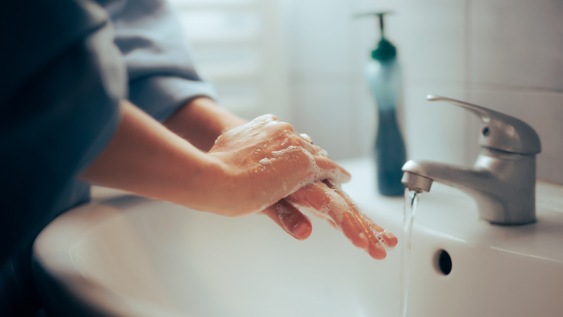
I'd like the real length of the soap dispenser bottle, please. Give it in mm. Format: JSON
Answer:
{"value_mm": 209}
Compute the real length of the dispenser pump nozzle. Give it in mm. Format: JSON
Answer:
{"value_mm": 56}
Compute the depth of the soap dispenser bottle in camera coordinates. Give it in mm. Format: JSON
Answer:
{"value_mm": 718}
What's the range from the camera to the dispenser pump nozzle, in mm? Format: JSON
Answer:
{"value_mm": 709}
